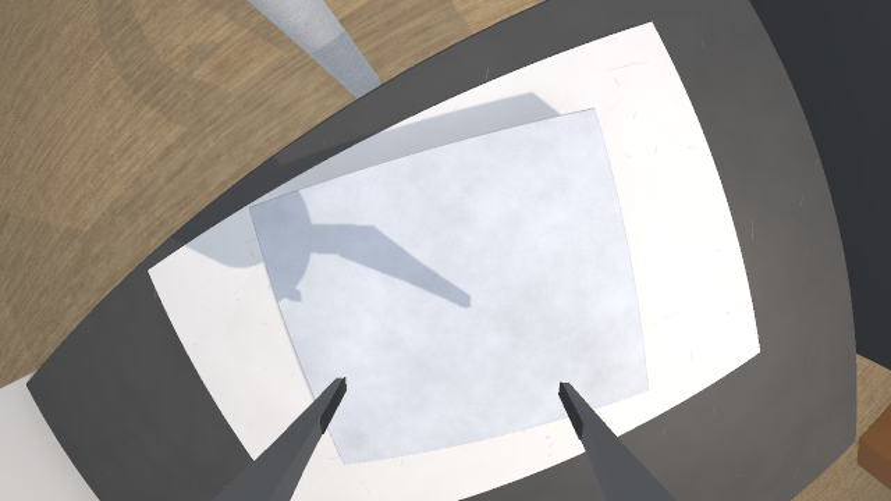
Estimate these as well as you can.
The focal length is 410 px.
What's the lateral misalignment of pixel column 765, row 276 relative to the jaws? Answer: 10.8 in right
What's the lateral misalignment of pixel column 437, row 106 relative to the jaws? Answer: 0.5 in left
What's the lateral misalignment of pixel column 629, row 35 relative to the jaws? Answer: 5.2 in right
